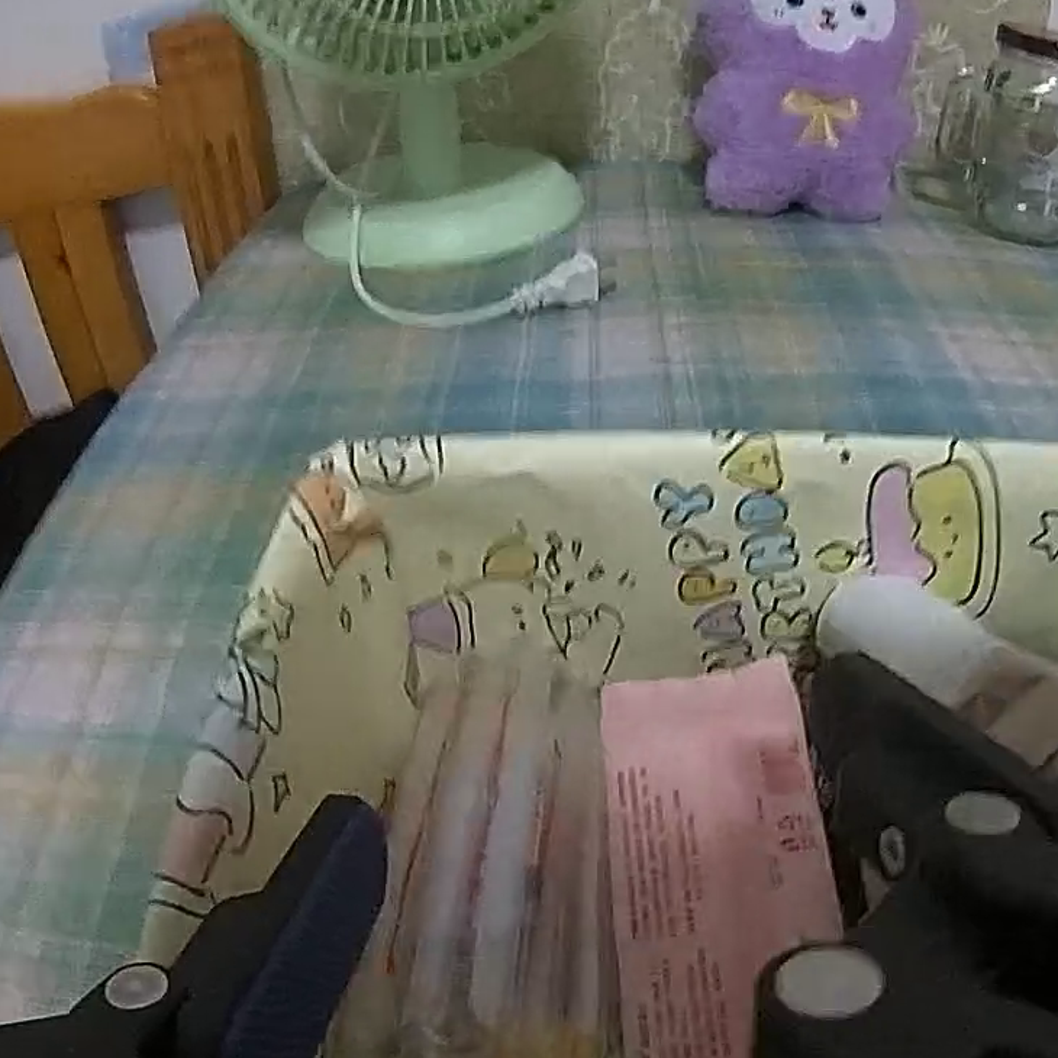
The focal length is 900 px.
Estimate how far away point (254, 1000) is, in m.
0.069
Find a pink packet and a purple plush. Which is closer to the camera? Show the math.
Pink packet: pixel (718, 838), depth: about 15.2 cm
Purple plush: pixel (806, 26), depth: about 44.9 cm
Compare the depths: 15.2 < 44.9
Answer: pink packet
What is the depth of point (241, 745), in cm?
12.3
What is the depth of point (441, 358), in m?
0.385
